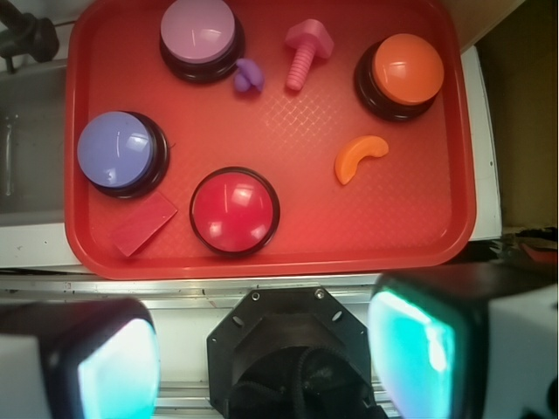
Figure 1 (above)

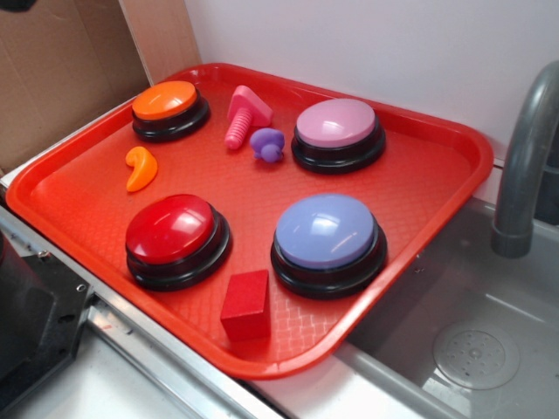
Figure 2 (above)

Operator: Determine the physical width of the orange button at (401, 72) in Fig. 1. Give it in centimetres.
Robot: 7.1 centimetres
